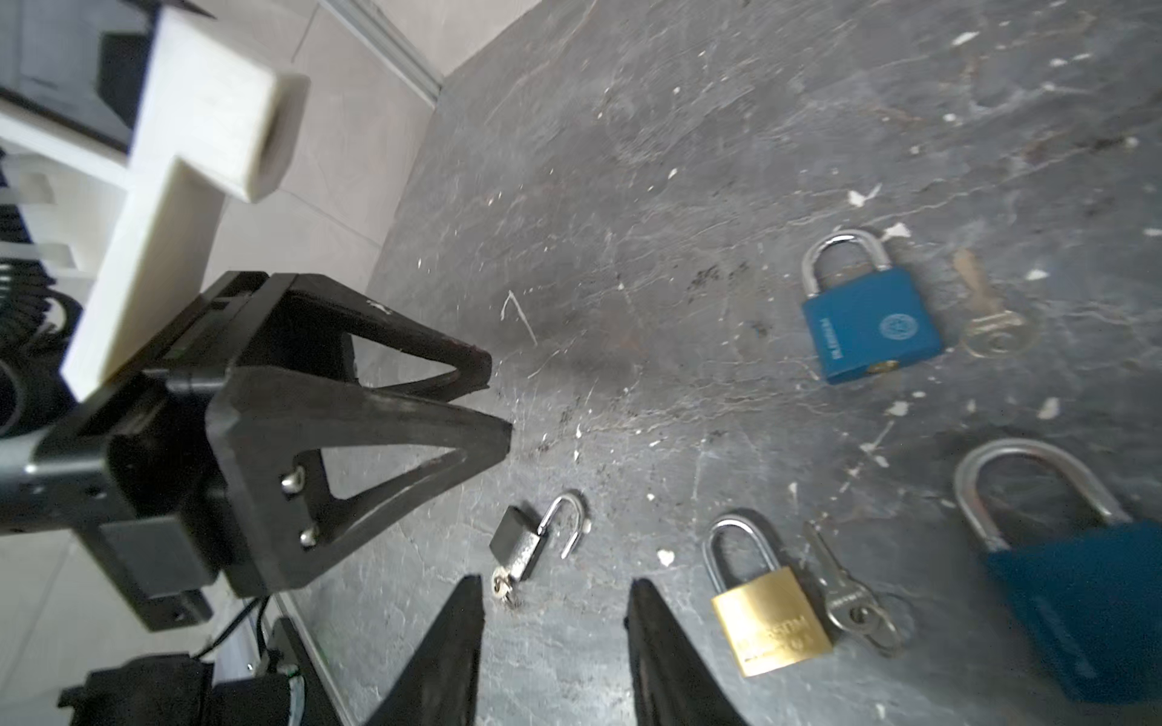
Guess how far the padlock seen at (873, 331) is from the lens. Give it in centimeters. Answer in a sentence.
The padlock seen at (873, 331) has a depth from the camera of 15.7 cm.

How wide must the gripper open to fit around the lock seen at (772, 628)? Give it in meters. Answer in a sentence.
A gripper closing on the lock seen at (772, 628) needs an opening of about 0.034 m.

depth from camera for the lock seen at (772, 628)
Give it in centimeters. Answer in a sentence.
From the viewpoint of this photo, the lock seen at (772, 628) is 15.3 cm away.

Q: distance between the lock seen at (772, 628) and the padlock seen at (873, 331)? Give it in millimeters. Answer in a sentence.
The direct distance between the lock seen at (772, 628) and the padlock seen at (873, 331) works out to 113 mm.

